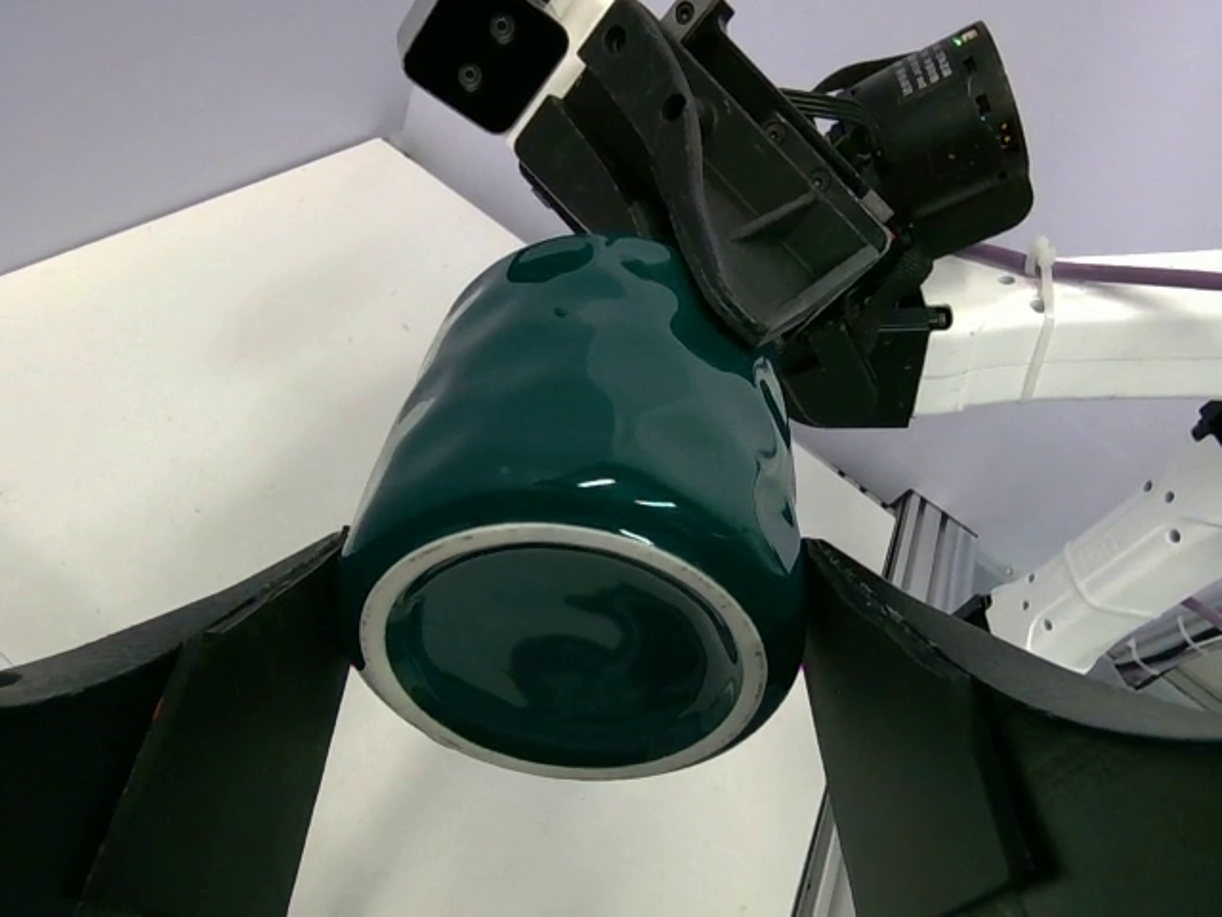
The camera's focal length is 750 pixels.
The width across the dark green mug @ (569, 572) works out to 7.3 cm.
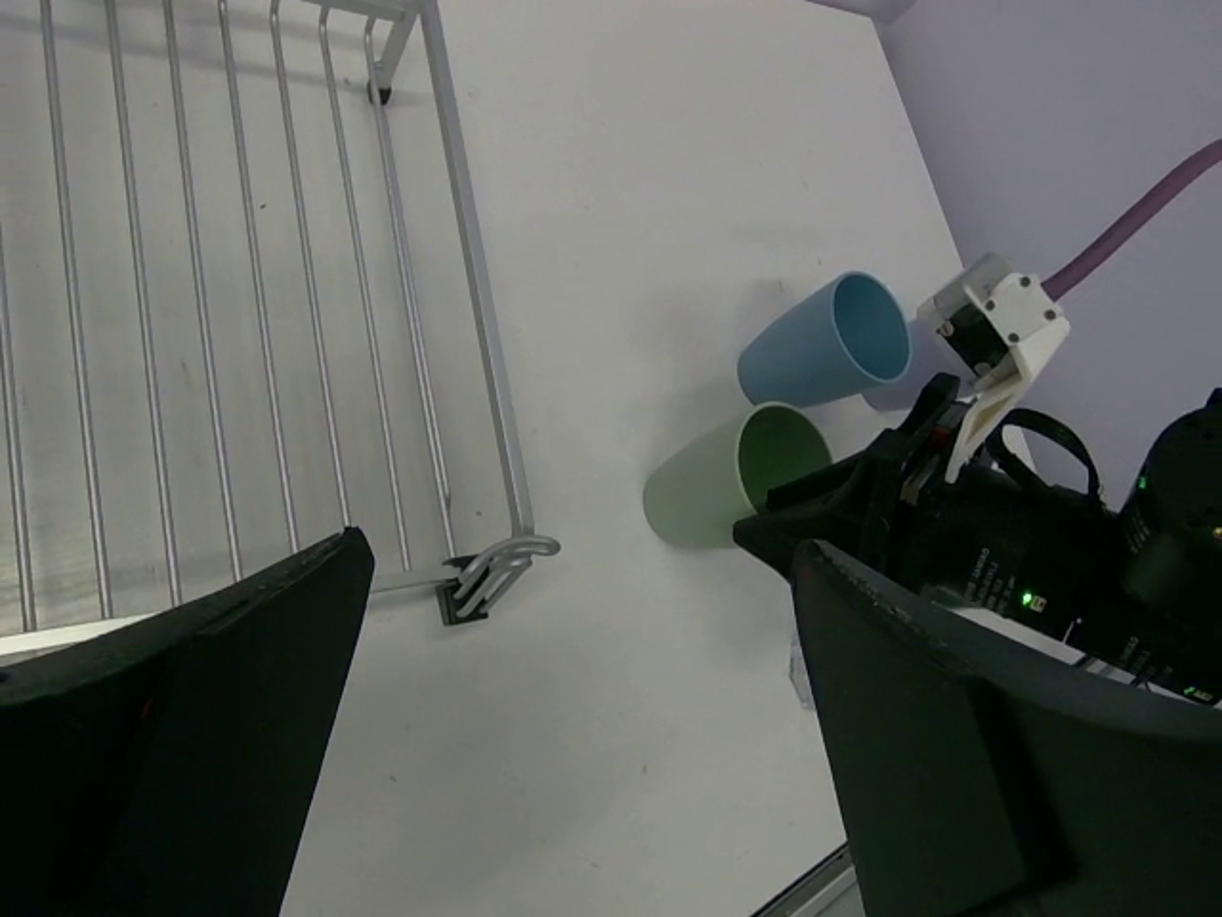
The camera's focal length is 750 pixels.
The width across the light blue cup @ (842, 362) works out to 6.8 cm.
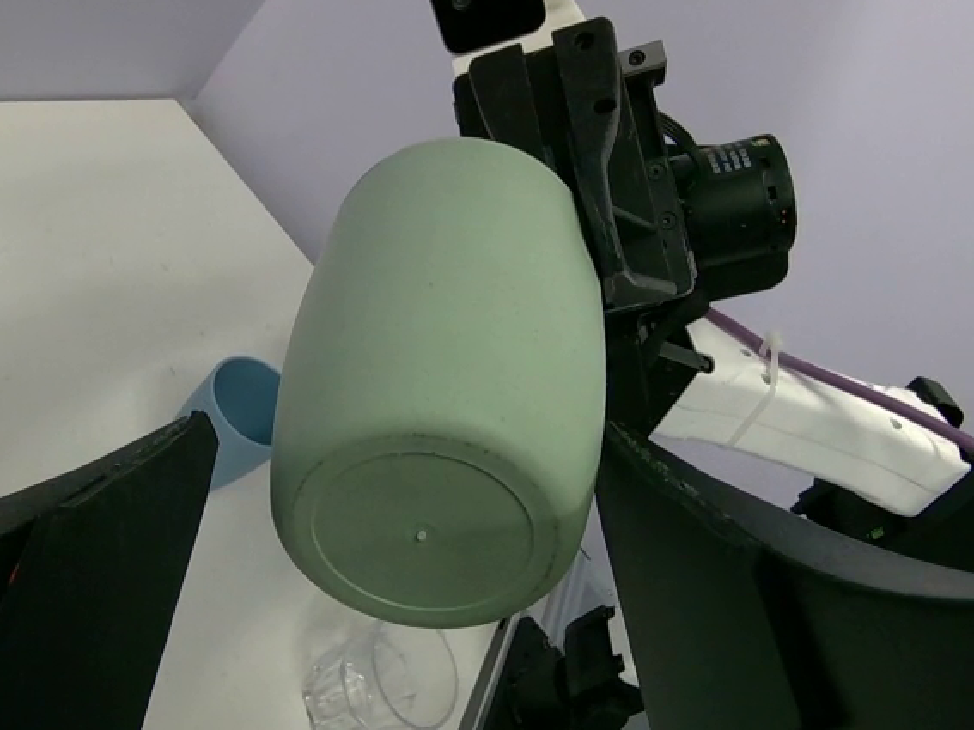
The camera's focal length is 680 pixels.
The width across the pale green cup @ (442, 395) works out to 6.0 cm.
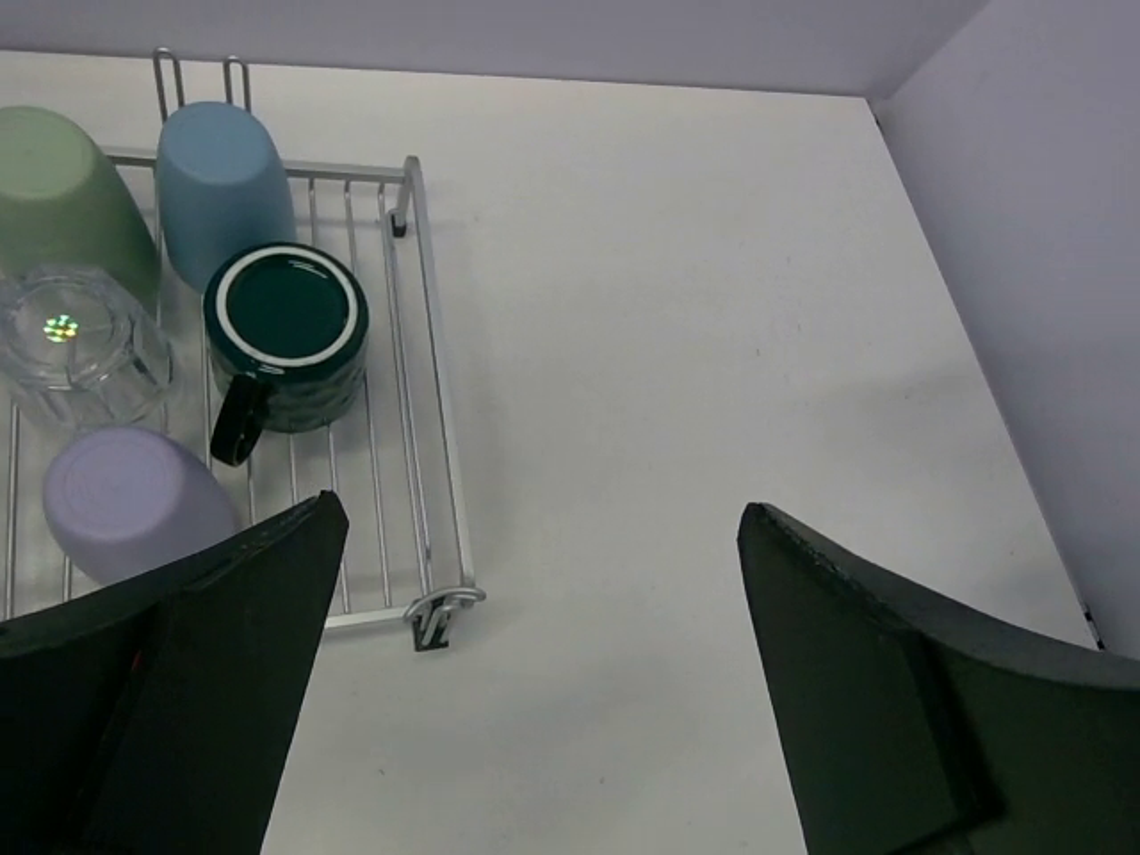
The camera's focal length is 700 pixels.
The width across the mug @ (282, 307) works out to 7.7 cm.
